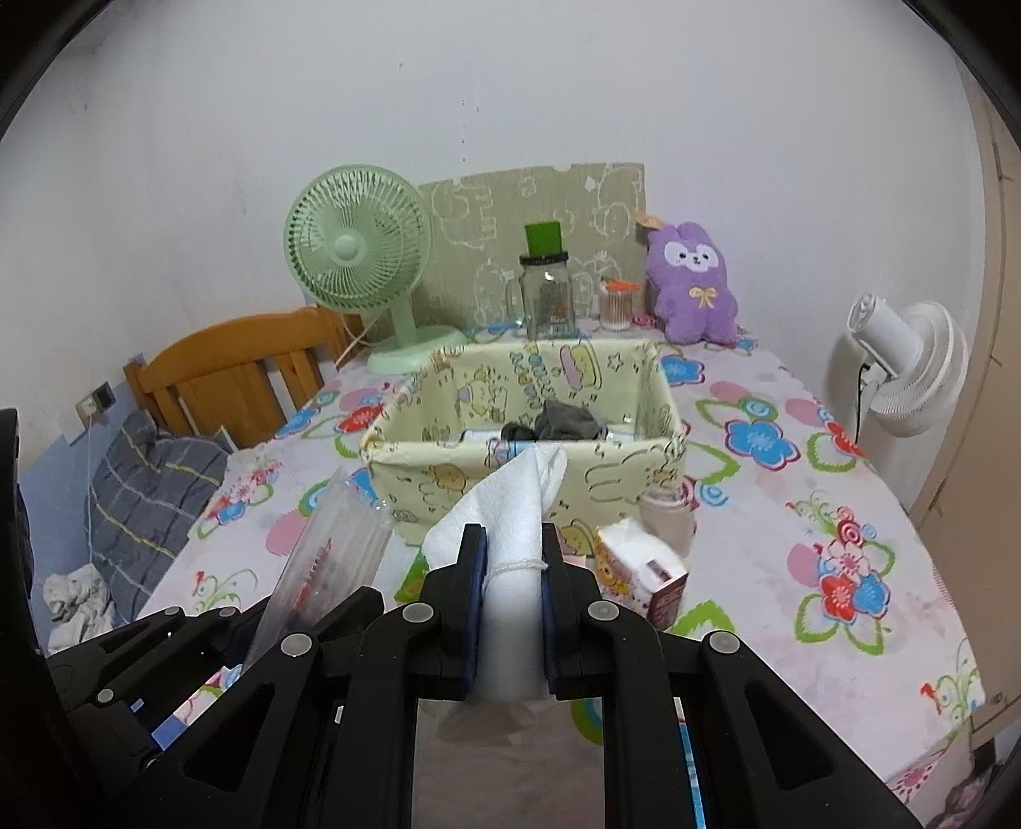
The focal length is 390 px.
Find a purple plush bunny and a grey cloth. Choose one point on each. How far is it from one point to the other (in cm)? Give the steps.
Purple plush bunny: pixel (696, 303), depth ≈ 50.5 cm
Grey cloth: pixel (561, 421), depth ≈ 29.8 cm
Offset across the image ≈ 29.8 cm
Depth offset = 50.5 − 29.8 = 20.7 cm
Distance = √(offset across the image² + depth offset²) = √(29.8² + 20.7²) = 36.3 cm
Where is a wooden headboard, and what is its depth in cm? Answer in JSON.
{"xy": [214, 372], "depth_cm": 79.9}
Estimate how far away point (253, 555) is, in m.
0.29
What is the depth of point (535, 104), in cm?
47.5
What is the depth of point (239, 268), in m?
0.67
